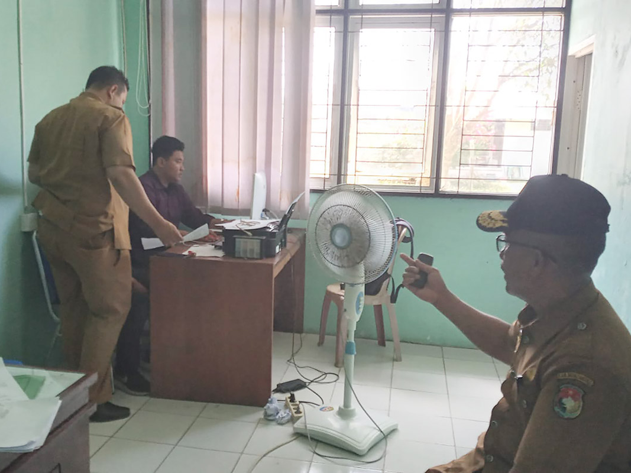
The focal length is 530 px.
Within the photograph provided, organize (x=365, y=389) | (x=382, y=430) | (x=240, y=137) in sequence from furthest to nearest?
(x=240, y=137) → (x=365, y=389) → (x=382, y=430)

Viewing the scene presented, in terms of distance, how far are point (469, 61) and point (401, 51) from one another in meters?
0.41

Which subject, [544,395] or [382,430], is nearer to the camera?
[544,395]

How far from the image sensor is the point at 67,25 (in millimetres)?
2718

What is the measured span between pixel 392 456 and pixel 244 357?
81 centimetres

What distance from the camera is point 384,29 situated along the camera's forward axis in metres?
3.33

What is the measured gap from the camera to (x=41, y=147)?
7.50 ft

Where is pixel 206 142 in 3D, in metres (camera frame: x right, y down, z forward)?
(-0.69, -0.59, 3.33)

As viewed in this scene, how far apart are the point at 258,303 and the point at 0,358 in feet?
4.49

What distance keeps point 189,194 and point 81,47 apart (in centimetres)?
104

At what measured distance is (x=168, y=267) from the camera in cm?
251

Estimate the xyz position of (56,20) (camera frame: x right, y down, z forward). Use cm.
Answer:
(-129, -107, 263)

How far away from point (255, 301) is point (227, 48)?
5.51 feet

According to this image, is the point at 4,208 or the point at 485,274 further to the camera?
the point at 485,274

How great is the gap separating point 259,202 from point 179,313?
2.57 ft

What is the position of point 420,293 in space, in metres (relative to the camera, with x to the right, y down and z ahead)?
(0.27, 0.15, 1.35)

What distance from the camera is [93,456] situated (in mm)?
2089

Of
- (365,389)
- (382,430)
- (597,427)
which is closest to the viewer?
(597,427)

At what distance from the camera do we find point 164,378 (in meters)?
2.59

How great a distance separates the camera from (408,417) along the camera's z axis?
2488mm

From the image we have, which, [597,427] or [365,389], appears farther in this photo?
[365,389]

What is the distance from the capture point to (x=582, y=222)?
3.05 feet

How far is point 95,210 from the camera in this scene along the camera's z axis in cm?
225
